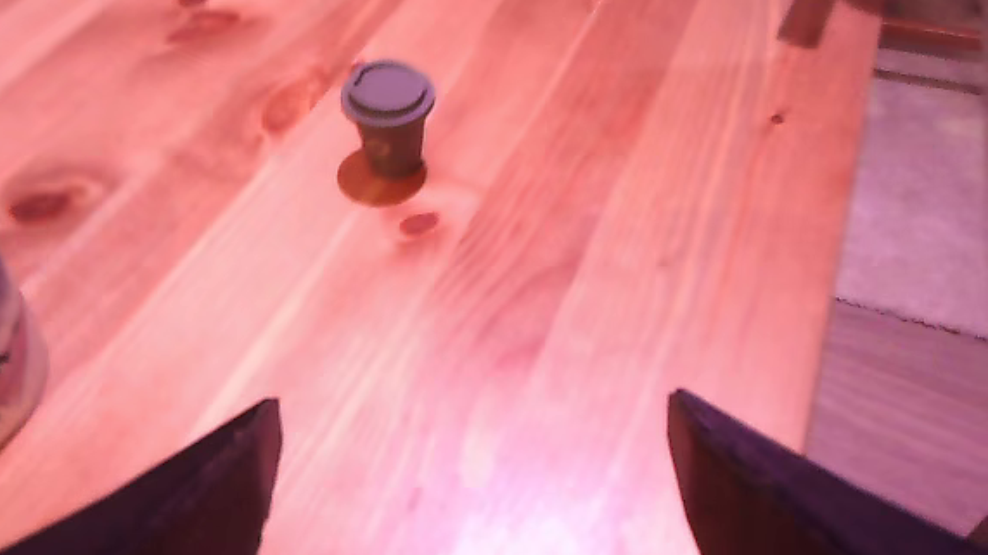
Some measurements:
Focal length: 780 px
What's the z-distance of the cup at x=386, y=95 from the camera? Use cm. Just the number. 29.8
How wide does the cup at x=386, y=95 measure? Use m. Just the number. 0.028
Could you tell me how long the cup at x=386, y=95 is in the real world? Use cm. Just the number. 4.6
